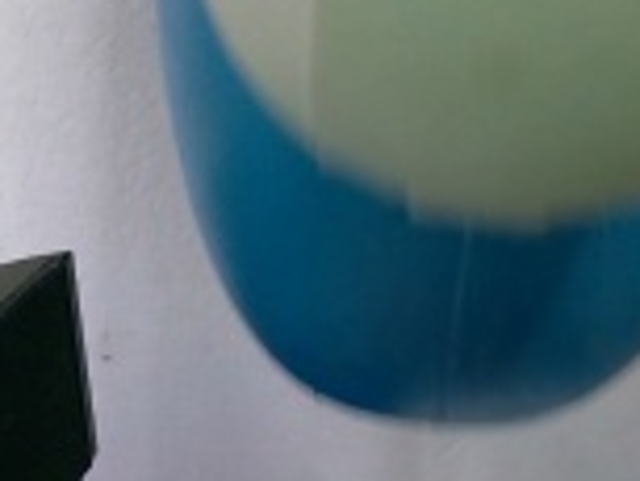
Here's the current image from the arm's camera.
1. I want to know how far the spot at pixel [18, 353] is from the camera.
Looks like 9.0cm.
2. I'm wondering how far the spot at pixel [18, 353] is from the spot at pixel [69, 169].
It comes to 20.0cm.
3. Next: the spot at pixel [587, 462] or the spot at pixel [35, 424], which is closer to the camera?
Pretty sure it's the spot at pixel [35, 424].
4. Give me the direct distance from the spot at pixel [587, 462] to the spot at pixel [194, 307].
approx 13.5cm
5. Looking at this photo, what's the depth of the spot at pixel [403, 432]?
Maybe 29.0cm.
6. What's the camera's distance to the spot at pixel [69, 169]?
It's about 28.3cm away.
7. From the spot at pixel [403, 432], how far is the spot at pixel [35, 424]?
21.0cm
